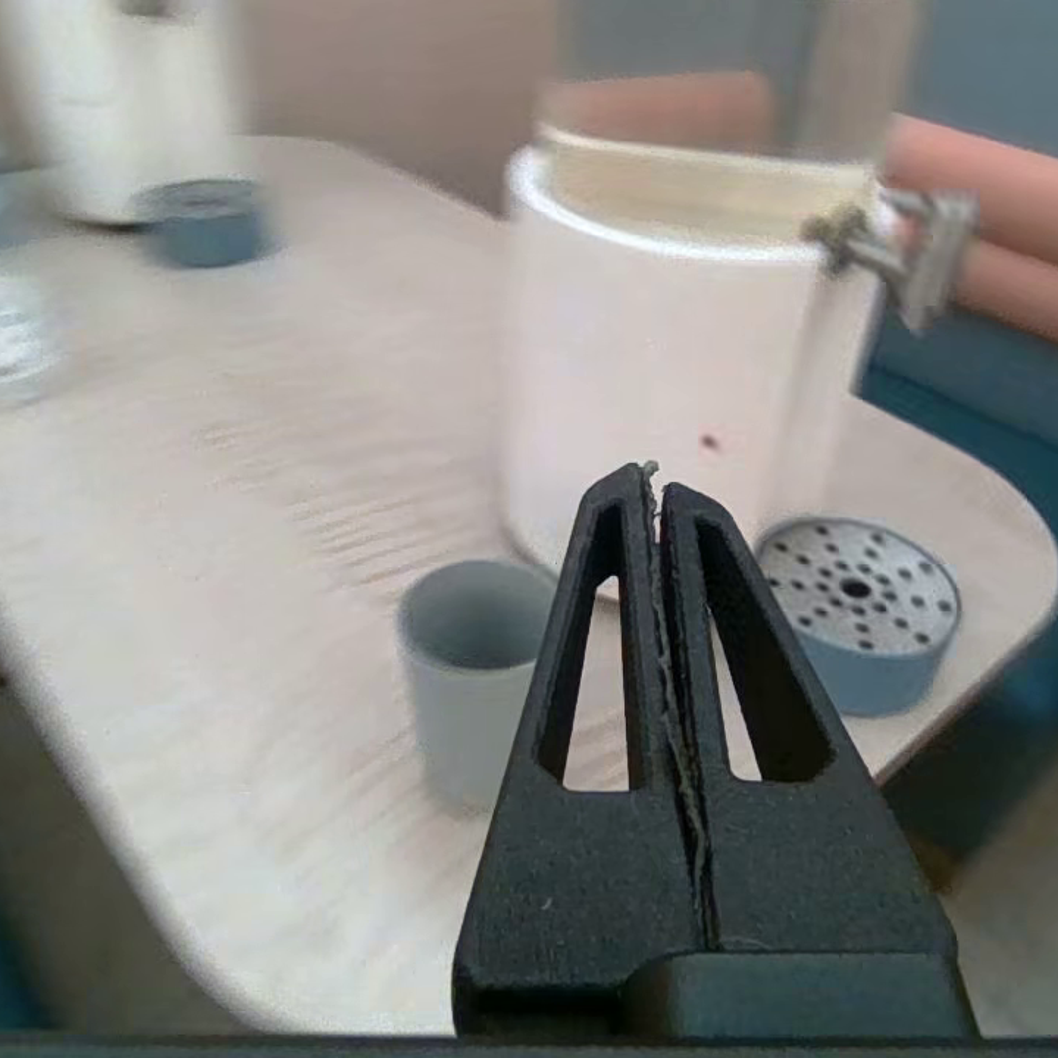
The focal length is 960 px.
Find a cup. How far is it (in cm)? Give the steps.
Position in the image: (475, 607)
Edge pixels: (429, 788), (486, 561)
Size in the image = √((486 - 429)² + (788 - 561)²) = 234 px
Actual size ≈ 12.4 cm
Distance = focal length · actual size / size in the image = 960 · 12.4 / 234 = 50.9 cm
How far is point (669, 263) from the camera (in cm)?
46.7
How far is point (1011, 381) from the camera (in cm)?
140.7
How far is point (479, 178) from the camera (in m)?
1.568
